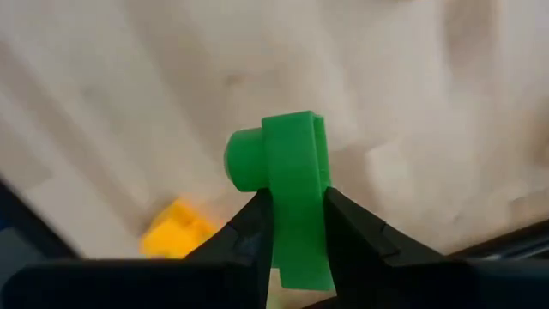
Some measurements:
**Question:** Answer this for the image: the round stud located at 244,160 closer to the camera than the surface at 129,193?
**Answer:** yes

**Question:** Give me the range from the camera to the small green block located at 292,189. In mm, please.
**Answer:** 95 mm

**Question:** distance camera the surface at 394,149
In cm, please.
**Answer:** 28.4 cm

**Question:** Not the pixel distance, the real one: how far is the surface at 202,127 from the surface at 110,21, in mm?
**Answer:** 108 mm

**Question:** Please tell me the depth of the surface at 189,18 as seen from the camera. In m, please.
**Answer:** 0.219 m

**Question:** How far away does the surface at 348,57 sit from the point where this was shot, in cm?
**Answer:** 24.2 cm

